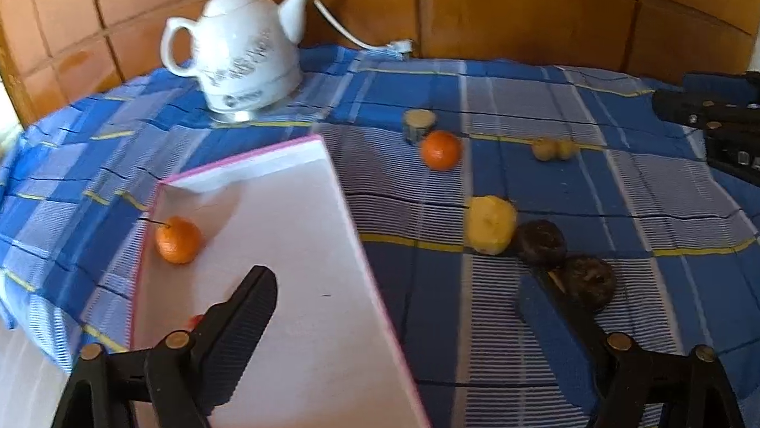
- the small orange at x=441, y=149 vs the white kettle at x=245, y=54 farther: The white kettle
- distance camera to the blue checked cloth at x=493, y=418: 16 cm
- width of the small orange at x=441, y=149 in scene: 4 cm
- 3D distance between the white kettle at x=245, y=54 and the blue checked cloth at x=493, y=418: 44 cm
